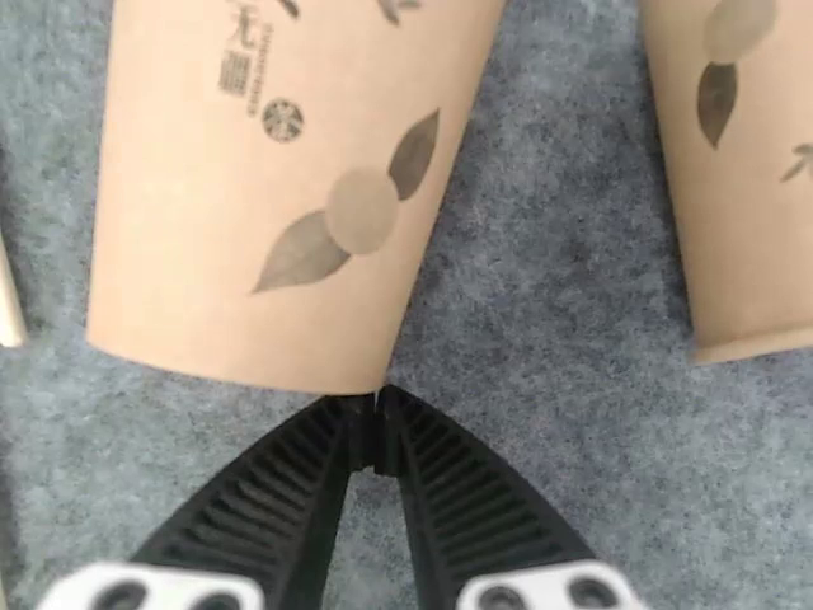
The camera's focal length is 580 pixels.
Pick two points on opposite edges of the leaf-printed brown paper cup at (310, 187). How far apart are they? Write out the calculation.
Physical span ~ 5.6 cm
Edges: (101, 170), (441, 198)
Span in the image = sqrt((441 - 101)**2 + (198 - 170)**2) = 341 px
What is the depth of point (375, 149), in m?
0.09
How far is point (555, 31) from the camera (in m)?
0.15
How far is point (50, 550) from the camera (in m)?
0.13
